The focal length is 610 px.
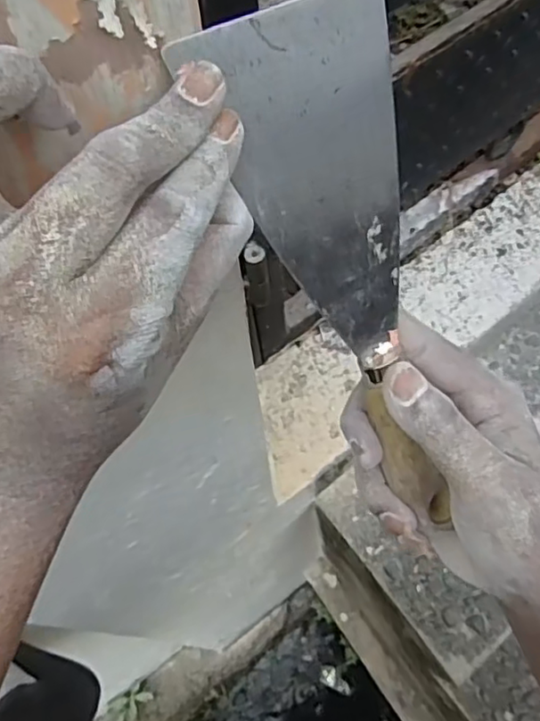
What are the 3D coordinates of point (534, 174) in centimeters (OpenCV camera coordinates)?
(37.7, -26.5, 83.3)

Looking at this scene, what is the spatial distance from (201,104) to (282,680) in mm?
1671

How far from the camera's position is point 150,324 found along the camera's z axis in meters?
0.143

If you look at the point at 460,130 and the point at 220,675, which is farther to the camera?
the point at 220,675

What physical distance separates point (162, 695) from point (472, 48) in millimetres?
1311

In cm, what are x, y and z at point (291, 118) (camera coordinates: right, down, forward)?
(0.7, -7.4, 18.1)

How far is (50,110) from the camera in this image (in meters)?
0.140

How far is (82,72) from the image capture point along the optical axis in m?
0.152

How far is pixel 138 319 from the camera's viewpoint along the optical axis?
5.52 inches

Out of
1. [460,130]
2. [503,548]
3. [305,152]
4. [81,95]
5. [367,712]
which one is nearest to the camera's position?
[81,95]

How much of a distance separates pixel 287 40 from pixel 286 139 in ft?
0.091

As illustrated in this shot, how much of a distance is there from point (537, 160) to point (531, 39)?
0.893 ft

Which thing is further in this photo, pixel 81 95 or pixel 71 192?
pixel 81 95

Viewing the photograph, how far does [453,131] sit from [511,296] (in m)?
0.231

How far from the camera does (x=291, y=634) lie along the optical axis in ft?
5.368

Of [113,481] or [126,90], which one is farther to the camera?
[113,481]

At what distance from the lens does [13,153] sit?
159 millimetres

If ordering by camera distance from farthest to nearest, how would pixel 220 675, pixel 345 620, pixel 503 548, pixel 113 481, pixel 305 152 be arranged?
pixel 220 675, pixel 345 620, pixel 113 481, pixel 503 548, pixel 305 152

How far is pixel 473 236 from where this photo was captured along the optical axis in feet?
2.618

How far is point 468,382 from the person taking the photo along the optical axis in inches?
8.83

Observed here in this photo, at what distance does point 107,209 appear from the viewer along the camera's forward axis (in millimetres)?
139

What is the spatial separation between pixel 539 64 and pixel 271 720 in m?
1.530

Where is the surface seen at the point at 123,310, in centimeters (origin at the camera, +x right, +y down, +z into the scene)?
(-3.3, -1.2, 13.8)
